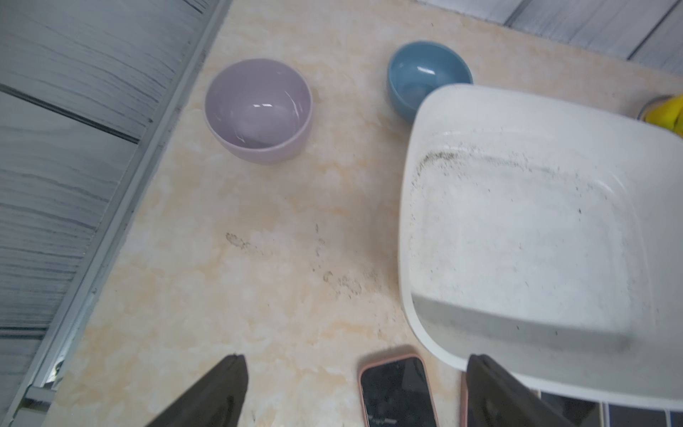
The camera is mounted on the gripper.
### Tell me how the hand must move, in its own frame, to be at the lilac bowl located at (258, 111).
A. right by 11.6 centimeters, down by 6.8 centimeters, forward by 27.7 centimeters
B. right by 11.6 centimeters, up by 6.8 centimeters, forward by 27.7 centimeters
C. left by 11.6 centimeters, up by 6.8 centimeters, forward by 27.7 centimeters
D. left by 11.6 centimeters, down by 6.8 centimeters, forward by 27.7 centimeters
C

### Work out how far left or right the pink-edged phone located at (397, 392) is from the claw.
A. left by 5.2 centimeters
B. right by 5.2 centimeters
B

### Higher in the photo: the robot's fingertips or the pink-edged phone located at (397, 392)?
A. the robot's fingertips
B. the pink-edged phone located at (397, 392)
A

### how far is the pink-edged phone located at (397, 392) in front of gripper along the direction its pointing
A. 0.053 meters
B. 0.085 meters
B

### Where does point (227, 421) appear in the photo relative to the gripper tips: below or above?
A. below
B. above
A

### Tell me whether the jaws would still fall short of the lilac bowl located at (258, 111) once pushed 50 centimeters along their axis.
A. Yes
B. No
B

